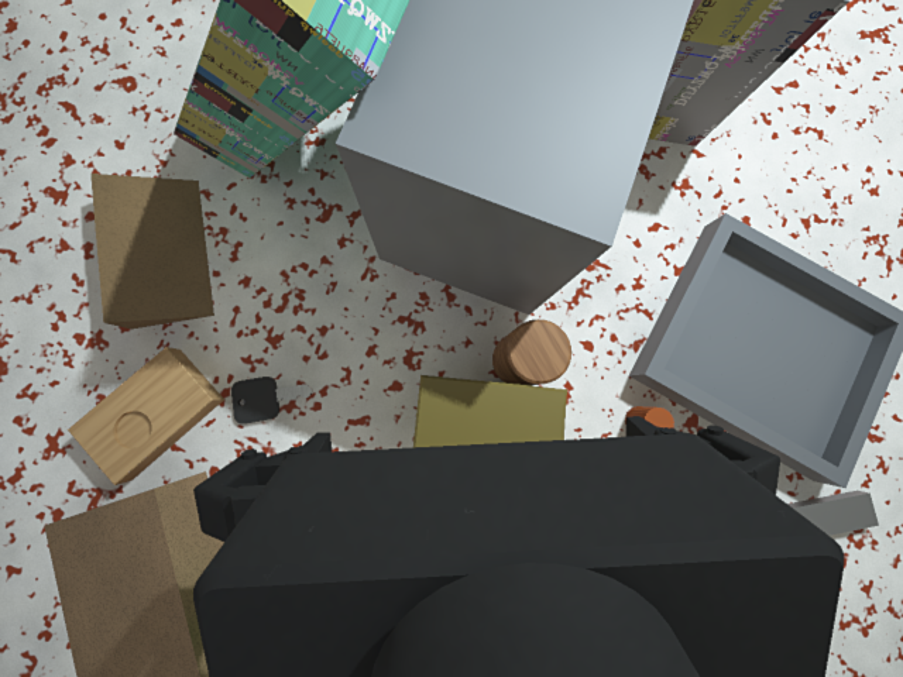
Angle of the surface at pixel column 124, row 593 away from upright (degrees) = 62
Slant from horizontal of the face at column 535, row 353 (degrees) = 0
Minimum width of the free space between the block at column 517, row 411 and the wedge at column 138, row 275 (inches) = 5.2
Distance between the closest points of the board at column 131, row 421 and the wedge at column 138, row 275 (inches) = 0.7
